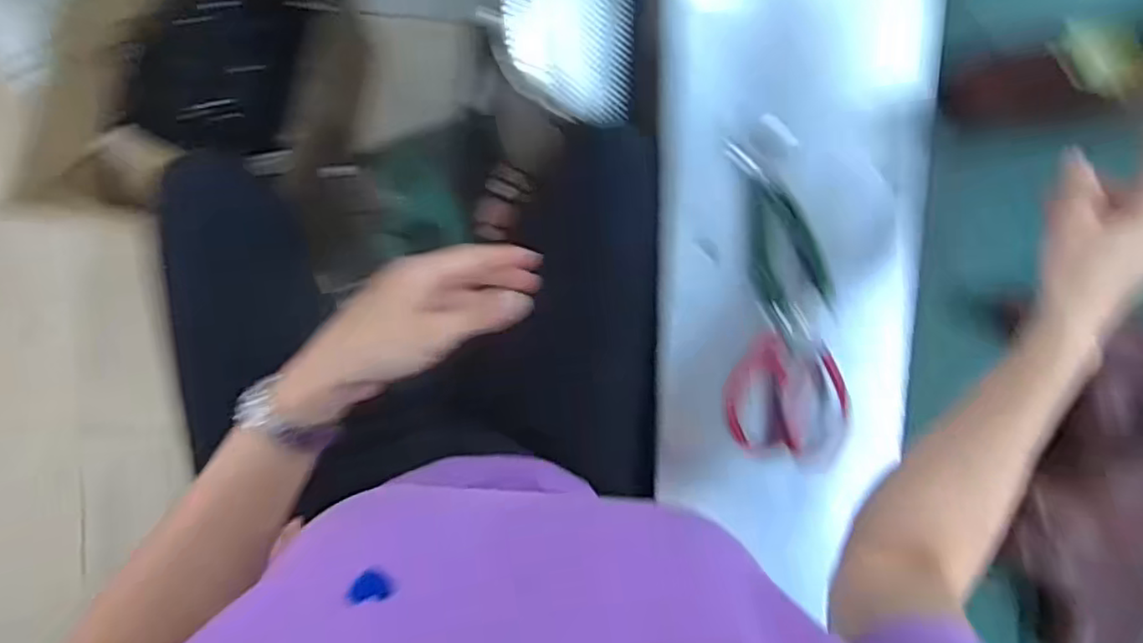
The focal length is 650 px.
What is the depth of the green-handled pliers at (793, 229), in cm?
57.6
